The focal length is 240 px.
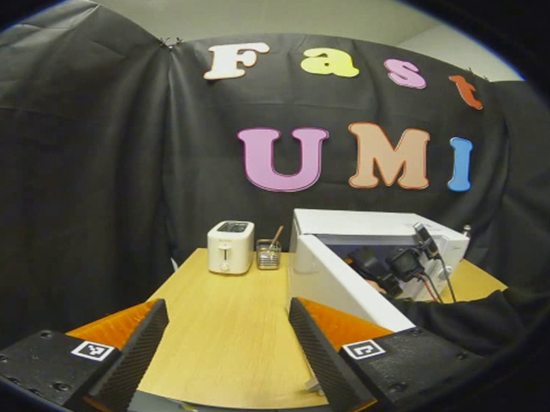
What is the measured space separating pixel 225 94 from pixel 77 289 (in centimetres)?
87.5

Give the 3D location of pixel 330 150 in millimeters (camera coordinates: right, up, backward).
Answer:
(201, 221, -807)

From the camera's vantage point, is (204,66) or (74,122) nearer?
(74,122)

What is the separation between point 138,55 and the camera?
56.7cm

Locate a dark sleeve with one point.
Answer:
(466, 320)

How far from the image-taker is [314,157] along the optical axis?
808 millimetres

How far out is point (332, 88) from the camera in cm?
75.5

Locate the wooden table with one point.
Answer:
(230, 342)

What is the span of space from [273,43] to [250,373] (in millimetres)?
1095

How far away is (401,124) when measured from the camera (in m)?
0.78

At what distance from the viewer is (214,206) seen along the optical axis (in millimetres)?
850

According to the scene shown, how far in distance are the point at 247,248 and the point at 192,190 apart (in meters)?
0.34

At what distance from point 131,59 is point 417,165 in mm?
1123

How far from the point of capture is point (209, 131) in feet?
2.56

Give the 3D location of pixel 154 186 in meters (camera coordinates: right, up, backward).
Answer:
(-0.434, 0.086, -0.778)

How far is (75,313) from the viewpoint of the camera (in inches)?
16.75

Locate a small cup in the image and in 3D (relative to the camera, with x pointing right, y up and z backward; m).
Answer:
(267, 255), at (-0.020, -0.185, -0.769)

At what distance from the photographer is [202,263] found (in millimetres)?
766

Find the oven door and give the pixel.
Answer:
(341,290)

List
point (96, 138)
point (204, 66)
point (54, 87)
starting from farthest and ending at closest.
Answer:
point (204, 66), point (96, 138), point (54, 87)

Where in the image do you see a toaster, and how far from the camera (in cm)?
(230, 246), 64.3 cm
